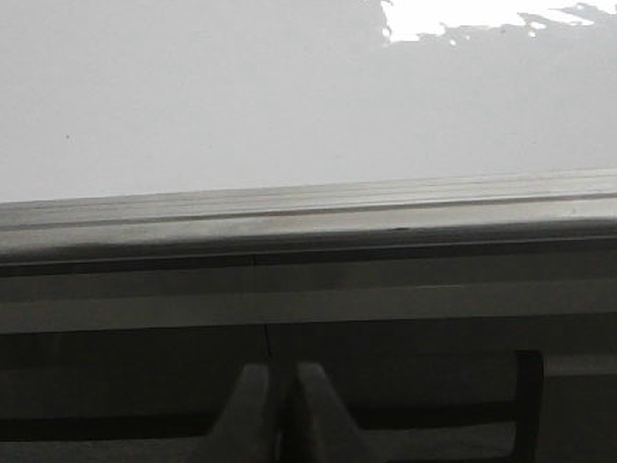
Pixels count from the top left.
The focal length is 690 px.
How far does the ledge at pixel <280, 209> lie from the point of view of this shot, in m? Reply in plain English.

The ledge at pixel <280, 209> is at a depth of 0.243 m.

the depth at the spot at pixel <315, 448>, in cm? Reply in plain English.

The depth of the spot at pixel <315, 448> is 8.6 cm.

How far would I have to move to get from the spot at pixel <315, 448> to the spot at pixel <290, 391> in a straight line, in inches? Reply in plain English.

distance from the spot at pixel <315, 448> to the spot at pixel <290, 391> is roughly 0.8 in

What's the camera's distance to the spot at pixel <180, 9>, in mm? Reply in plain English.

From the lens, the spot at pixel <180, 9> is about 258 mm away.

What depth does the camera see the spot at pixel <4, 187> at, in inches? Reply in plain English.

The spot at pixel <4, 187> appears at a camera distance of 10.0 in.

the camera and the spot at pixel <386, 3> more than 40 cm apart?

No

